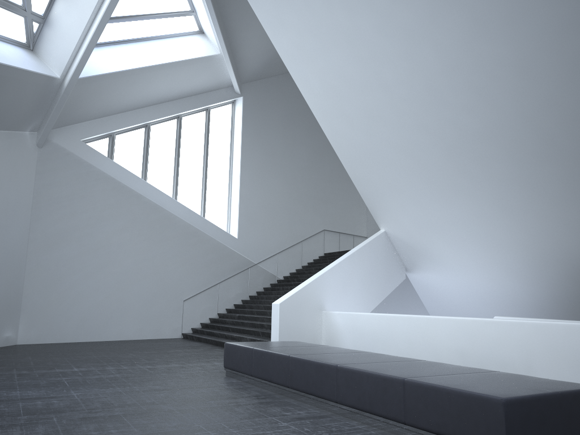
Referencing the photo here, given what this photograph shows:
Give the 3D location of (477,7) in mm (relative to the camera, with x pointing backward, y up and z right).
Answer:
(-7707, 3229, 2872)

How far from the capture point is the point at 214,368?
972 cm

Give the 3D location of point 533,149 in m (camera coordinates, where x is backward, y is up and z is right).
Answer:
(-9.14, 1.23, 4.43)

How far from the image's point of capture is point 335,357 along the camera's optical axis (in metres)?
6.79

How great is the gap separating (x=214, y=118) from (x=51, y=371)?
1319 cm

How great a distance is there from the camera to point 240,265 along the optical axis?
771 inches

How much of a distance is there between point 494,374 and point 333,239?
18.4 meters

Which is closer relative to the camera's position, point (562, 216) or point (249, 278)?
point (562, 216)

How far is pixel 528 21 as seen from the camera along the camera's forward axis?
23.9 feet

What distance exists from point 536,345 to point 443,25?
5.41m

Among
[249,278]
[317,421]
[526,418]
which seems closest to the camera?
[526,418]

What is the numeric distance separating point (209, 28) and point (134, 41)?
2.40m

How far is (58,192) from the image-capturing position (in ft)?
48.8

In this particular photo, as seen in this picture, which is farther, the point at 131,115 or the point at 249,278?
the point at 249,278

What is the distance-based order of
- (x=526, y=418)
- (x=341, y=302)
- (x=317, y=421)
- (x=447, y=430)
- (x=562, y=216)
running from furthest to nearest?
(x=341, y=302) > (x=562, y=216) > (x=317, y=421) > (x=447, y=430) > (x=526, y=418)

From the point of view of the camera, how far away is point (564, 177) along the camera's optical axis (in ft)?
29.9

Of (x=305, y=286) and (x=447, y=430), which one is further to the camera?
(x=305, y=286)

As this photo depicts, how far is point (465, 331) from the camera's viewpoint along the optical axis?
9051 millimetres

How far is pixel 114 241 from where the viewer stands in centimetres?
1596

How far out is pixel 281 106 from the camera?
22.2 meters

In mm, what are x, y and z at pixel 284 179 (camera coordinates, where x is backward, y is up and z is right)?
(-21858, 1664, -234)

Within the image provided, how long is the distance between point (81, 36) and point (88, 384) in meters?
8.80

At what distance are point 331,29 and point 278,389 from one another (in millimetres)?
7364
